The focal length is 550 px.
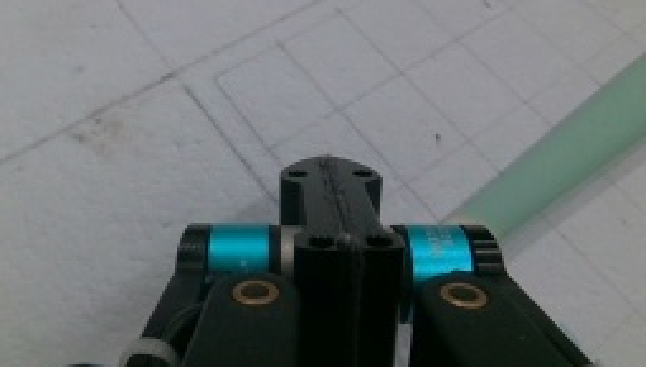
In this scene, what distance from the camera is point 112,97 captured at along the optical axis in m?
0.125

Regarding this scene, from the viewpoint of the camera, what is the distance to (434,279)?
0.073 m

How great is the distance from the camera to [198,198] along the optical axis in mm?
116

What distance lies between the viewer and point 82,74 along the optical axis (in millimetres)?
128

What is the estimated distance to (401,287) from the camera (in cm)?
7.7

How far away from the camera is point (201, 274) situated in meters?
0.078

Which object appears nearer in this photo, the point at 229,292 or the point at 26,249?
the point at 229,292

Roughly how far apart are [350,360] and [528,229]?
2.43 inches

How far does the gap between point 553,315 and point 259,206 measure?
2.47 inches

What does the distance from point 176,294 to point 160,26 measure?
8.6cm

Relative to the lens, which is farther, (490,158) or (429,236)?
(490,158)

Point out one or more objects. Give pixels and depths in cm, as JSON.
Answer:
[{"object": "pale green handle", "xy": [606, 117], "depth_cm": 13.8}]

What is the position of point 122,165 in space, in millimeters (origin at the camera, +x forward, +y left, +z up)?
(118, 44, 4)

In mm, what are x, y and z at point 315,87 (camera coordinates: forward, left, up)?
(133, 2, 23)

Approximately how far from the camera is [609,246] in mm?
122

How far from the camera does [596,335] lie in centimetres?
11.2

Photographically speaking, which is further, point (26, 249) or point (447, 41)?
point (447, 41)
